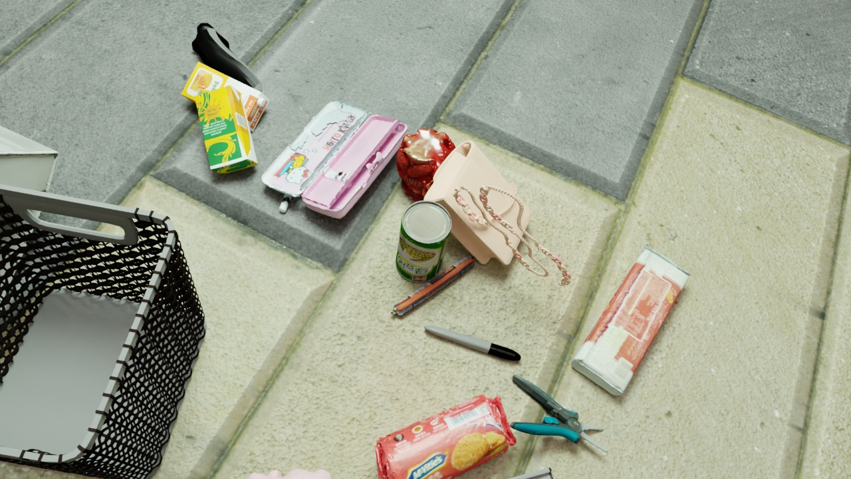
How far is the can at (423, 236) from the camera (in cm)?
84.0
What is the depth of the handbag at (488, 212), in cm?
83.1
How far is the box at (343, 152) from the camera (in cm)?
93.1
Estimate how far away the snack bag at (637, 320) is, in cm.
86.6
